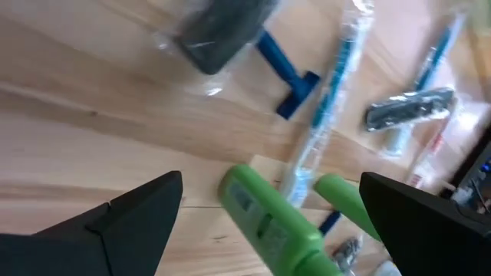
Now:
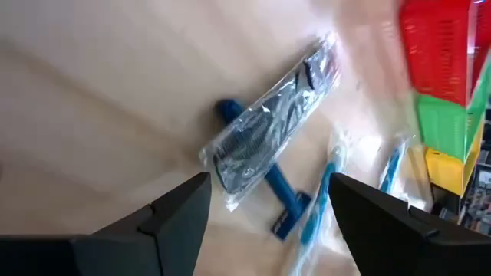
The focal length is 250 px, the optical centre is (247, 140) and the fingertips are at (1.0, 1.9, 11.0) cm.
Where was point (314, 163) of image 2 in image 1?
[324, 40]
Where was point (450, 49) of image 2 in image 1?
out of view
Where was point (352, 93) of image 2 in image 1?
out of view
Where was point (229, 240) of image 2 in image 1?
[229, 115]
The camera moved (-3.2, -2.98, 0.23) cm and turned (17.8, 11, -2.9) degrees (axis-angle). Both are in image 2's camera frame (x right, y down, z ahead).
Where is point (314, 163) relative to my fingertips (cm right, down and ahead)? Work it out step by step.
In image 1: (324, 40)
Lens distortion: small
Corrected for the turn = (324, 40) rotated by (-17.8, -11, 2.9) degrees = (273, 127)
Shift in x = 273 - 314 = -41 px
Pixels from centre = 273 - 247 = 26 px
Depth = (focal length * move right - pixels from centre * move ahead) / shift = (250 * (-3.2) - 26 * 0.23) / (-41) = (-800 - 5.98) / (-41) = -805.98 / (-41) = 19.7 cm
Right of the camera = (x - centre x) * depth / focal length = (314 - 247) * 19.7 / 250 = 5.3 cm
Down from the camera = (y - centre y) * depth / focal length = (163 - 140) * 19.7 / 250 = 1.8 cm
From the fingertips = (right, down, depth) - fingertips = (5.3, 1.8, 19.7) - (1.0, 1.9, 11.0) = (4.3, -0.1, 8.7) cm
Between the fingers? no
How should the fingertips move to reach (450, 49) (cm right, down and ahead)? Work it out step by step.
In image 1: out of view, so can't triangulate
Depth ~ 24.1 cm
Right of the camera ~ 19.9 cm
Down from the camera ~ -8.9 cm
From the fingertips = (right, down, depth) - fingertips = (19.9, -8.9, 24.1) - (1.0, 1.9, 11.0) = (18.9, -10.8, 13.1) cm
Between the fingers? no
